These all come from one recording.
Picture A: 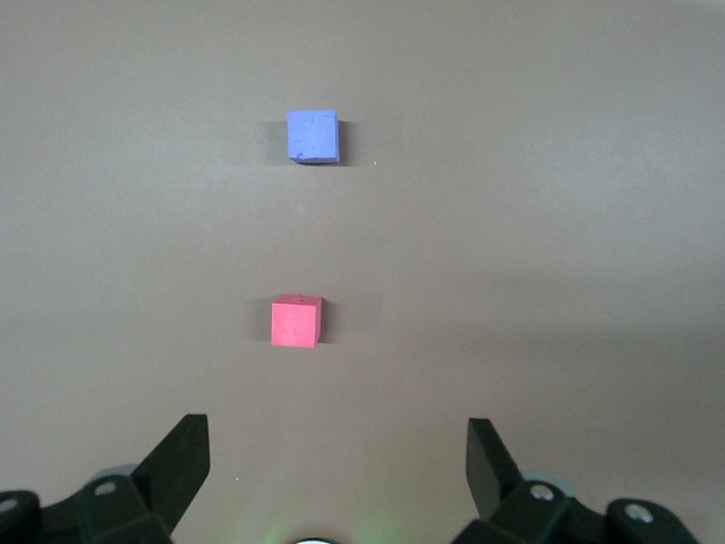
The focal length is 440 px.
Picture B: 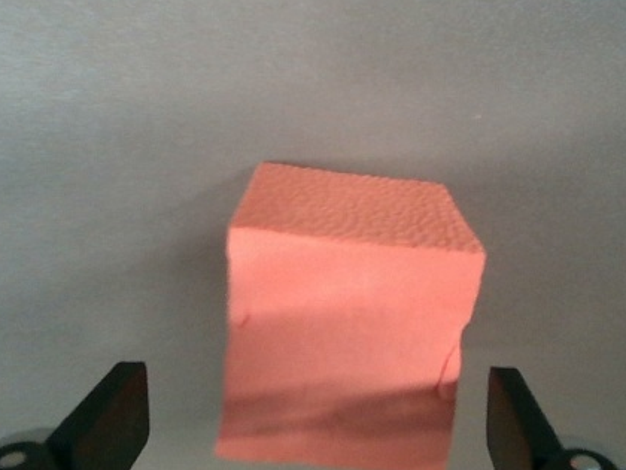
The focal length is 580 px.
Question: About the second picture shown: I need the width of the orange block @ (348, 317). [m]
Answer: 0.053 m.

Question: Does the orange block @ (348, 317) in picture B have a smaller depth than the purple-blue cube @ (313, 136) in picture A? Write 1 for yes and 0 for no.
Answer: 1

